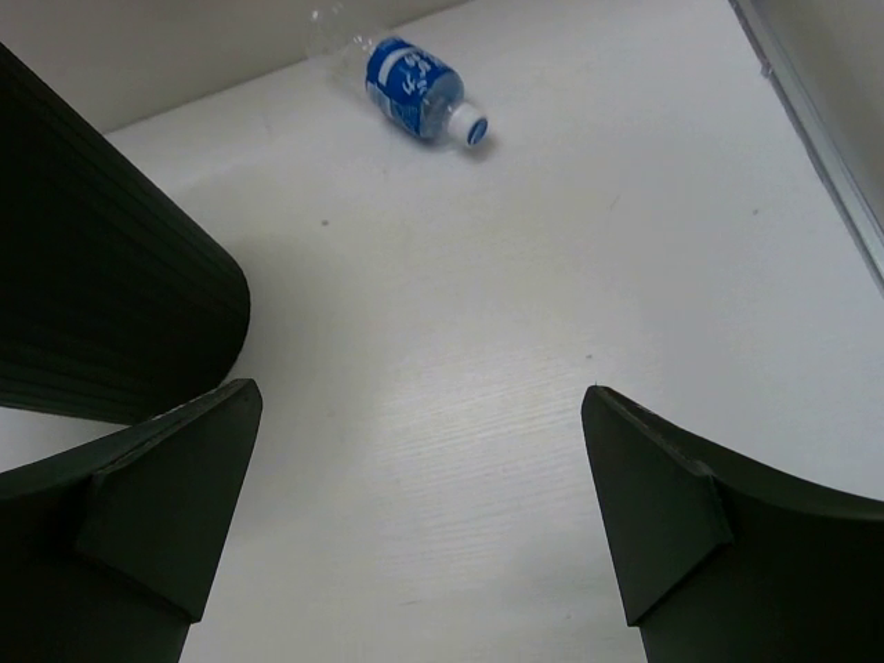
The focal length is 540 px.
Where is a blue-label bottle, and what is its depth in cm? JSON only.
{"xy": [410, 89], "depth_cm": 45.2}
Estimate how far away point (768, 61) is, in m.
0.433
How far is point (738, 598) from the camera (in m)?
0.071
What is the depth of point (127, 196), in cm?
35.1
